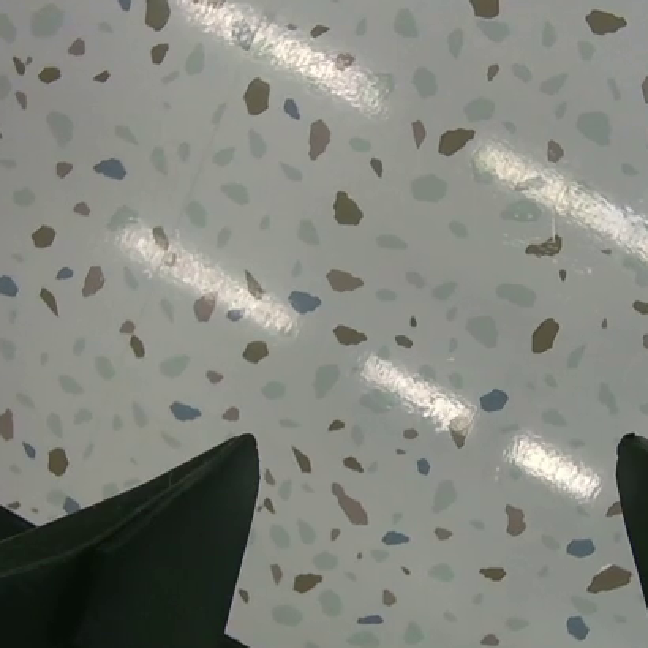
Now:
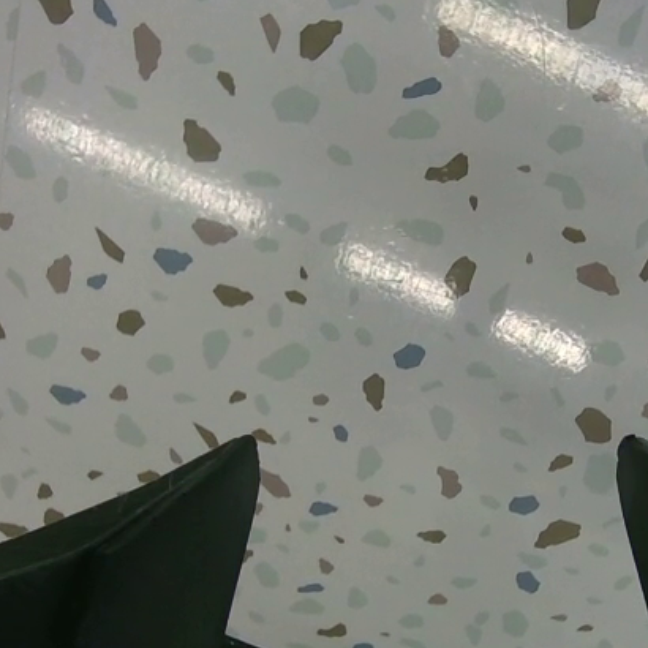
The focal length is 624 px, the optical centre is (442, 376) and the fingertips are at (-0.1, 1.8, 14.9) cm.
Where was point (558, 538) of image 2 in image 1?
[610, 583]
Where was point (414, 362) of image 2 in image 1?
[497, 406]
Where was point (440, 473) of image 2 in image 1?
[507, 511]
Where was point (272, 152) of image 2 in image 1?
[404, 222]
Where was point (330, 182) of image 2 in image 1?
[447, 249]
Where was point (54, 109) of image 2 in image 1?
[235, 176]
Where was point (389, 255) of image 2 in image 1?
[488, 312]
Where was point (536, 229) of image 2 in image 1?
[612, 300]
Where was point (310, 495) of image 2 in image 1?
[386, 524]
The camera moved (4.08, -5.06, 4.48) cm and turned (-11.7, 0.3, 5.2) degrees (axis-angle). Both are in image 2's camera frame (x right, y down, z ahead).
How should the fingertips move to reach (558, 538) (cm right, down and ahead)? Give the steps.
Same point in image 1: (610, 583)
Lens distortion: small
With the camera's turn undone = (610, 583) rotated by (11.7, -0.3, -5.2) degrees = (611, 434)
Parallax in y = 434 − 538 = -104 px
Pixels from centre = 434 − 376 = 58 px
Depth = (focal length × move down − pixels from centre × move ahead) ÷ parallax = (624 × (-5.06) − 58 × 4.48) ÷ (-104) = (-3157.44 − 259.84) ÷ (-104) = -3417.28 ÷ (-104) = 32.9 cm
Right of the camera = (x − centre x) × depth ÷ focal length = (558 − 442) × 32.9 ÷ 624 = 6.1 cm
Down from the camera = (y − centre y) × depth ÷ focal length = (538 − 376) × 32.9 ÷ 624 = 8.5 cm
Offset = (right, down, depth) − fingertips = (6.1, 8.5, 32.9) − (-0.1, 1.8, 14.9) = (6.2, 6.7, 18.0) cm
Between the fingers? no
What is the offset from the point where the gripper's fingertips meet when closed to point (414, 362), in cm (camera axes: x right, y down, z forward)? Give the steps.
Same point in image 1: (497, 406)
Lens distortion: small
With the camera's turn undone = (497, 406) rotated by (11.7, -0.3, -5.2) degrees = (491, 273)
Parallax in y = 273 − 362 = -89 px
Pixels from centre = 273 − 376 = -103 px
Depth = (focal length × move down − pixels from centre × move ahead) ÷ parallax = (624 × (-5.06) − (-103) × 4.48) ÷ (-89) = (-3157.44 − (-461.44)) ÷ (-89) = -2696 ÷ (-89) = 30.3 cm
Right of the camera = (x − centre x) × depth ÷ focal length = (414 − 442) × 30.3 ÷ 624 = -1.4 cm
Down from the camera = (y − centre y) × depth ÷ focal length = (362 − 376) × 30.3 ÷ 624 = -0.7 cm
Offset = (right, down, depth) − fingertips = (-1.4, -0.7, 30.3) − (-0.1, 1.8, 14.9) = (-1.3, -2.5, 15.4) cm
Between the fingers? no
